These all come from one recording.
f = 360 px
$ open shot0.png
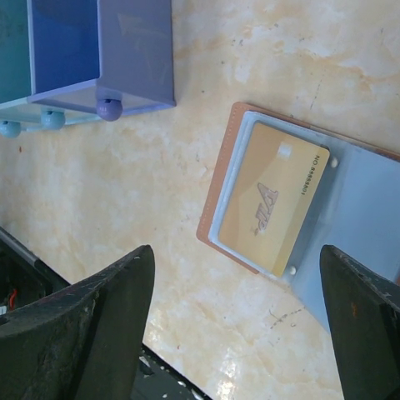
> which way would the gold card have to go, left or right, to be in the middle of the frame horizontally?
Left.
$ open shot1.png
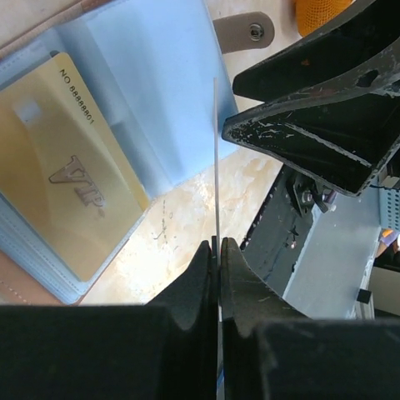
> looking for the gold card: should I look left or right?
Left.
